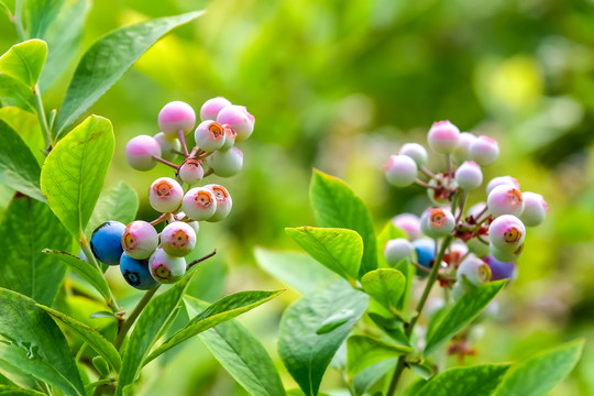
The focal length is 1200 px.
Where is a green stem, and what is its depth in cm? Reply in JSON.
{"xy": [133, 318], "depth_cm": 40.7}
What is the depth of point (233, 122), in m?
0.416
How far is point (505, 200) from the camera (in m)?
0.433
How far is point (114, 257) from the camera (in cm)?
40.8
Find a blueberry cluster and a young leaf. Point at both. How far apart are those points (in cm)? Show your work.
Blueberry cluster: pixel (169, 191), depth ≈ 39.0 cm
Young leaf: pixel (111, 63), depth ≈ 45.1 cm
Gap in the image plane ≈ 5.6 cm
Depth gap = 45.1 − 39.0 = 6.1 cm
Total distance = √(gap in the image plane² + depth gap²) = √(5.6² + 6.1²) = 8.3 cm
